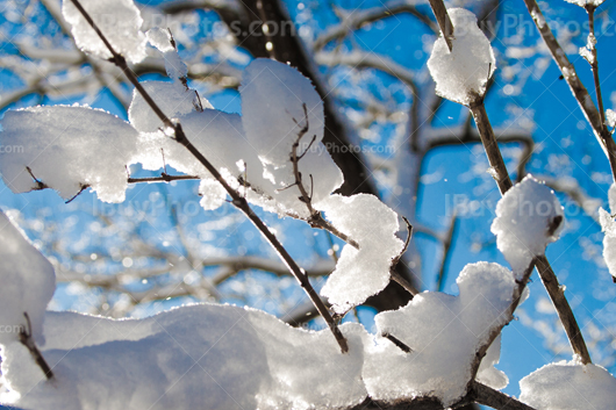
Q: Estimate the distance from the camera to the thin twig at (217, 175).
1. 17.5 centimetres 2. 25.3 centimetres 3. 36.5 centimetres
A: 3. 36.5 centimetres
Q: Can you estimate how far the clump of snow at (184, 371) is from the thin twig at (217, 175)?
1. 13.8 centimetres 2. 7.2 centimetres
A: 1. 13.8 centimetres
